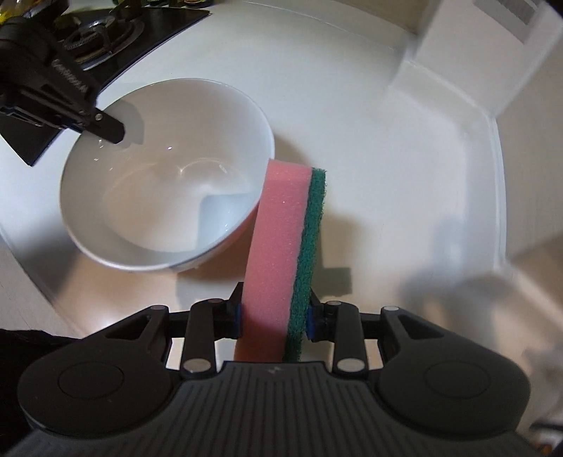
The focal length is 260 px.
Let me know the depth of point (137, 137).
220 mm
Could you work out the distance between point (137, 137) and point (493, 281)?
430 mm
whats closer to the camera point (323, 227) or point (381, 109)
point (323, 227)
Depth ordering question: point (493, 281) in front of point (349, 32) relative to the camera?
yes
